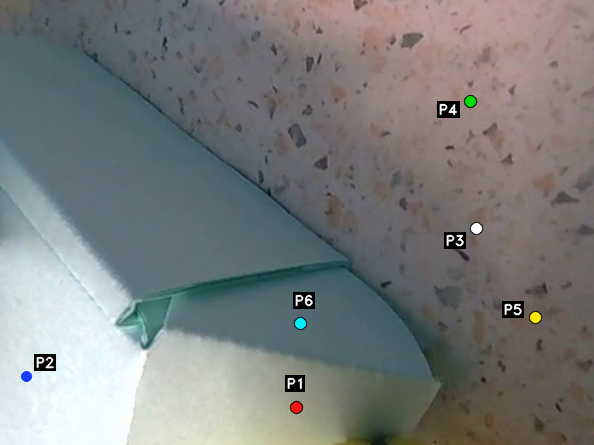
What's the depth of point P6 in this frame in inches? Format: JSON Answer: {"result_in": 3.3}
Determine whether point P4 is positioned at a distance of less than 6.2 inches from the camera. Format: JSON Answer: {"result": true}
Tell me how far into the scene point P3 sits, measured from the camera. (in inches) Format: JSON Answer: {"result_in": 3.4}
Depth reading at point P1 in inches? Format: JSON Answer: {"result_in": 3.3}
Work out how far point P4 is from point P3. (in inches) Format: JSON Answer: {"result_in": 0.7}
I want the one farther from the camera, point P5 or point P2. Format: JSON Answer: {"result": "point P2"}
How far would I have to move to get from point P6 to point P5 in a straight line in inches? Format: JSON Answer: {"result_in": 1.3}
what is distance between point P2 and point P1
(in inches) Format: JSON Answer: {"result_in": 2.0}
